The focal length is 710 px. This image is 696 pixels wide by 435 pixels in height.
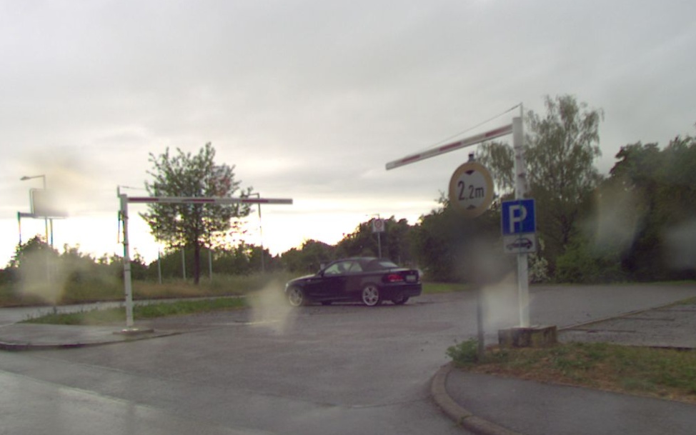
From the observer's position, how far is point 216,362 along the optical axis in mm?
9226

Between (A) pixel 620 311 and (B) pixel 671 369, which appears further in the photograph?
(A) pixel 620 311

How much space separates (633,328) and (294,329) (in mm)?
5615

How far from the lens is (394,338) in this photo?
34.0 feet

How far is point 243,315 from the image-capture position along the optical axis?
17.4 meters

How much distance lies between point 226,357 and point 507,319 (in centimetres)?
572

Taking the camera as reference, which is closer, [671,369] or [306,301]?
[671,369]

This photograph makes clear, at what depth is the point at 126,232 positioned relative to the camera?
12366mm

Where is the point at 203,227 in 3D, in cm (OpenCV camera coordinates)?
(-709, 49, 3479)

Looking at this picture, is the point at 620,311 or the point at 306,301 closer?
the point at 620,311

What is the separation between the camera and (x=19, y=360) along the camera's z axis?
1061 cm

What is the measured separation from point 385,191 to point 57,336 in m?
20.7

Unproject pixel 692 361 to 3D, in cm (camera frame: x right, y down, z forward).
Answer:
(340, 138, 699)

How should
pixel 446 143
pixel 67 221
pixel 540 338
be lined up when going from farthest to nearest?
pixel 67 221 > pixel 446 143 > pixel 540 338

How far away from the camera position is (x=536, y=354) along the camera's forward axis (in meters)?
7.49

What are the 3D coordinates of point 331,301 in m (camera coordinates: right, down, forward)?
(-0.50, 2.36, 20.58)

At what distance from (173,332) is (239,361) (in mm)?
4443

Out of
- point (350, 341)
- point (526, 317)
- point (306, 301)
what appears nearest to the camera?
point (350, 341)

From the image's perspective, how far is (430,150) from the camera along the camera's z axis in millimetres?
9702

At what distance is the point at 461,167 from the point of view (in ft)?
25.6

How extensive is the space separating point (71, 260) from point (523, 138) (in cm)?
5237

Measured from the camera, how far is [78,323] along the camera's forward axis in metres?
15.9

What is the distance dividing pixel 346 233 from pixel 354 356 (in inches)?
2646
